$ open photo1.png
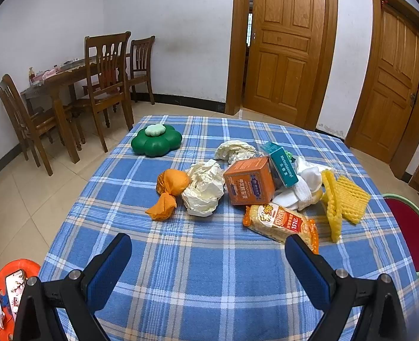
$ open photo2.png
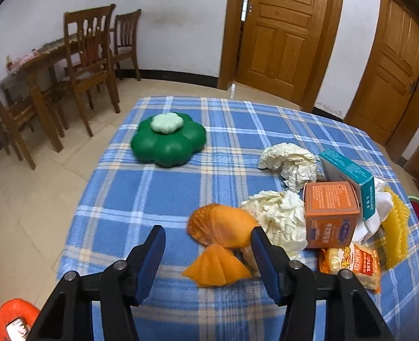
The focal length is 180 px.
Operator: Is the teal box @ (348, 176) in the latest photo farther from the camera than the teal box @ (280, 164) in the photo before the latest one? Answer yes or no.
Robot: no
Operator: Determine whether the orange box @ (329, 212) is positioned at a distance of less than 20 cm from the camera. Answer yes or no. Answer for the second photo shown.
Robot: yes
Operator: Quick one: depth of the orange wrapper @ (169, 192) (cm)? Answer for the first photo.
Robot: approx. 21.7 cm
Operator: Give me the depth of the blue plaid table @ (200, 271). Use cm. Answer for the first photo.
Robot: approx. 16.5 cm
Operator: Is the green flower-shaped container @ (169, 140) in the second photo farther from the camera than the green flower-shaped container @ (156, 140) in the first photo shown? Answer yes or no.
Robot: no
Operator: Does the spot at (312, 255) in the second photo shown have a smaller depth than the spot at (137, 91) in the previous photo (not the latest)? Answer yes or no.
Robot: yes
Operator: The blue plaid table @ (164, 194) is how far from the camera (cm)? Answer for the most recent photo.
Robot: approx. 18.4 cm
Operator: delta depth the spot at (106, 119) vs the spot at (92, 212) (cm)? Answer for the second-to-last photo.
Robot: approx. 145.0 cm
